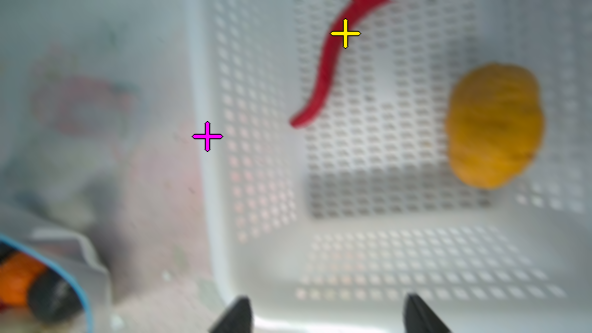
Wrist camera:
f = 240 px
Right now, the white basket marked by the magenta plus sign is 4.9 inches from the gripper tips.
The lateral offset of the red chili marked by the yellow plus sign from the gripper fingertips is 0.9 inches to the right.
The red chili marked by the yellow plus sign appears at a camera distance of 8.9 inches.
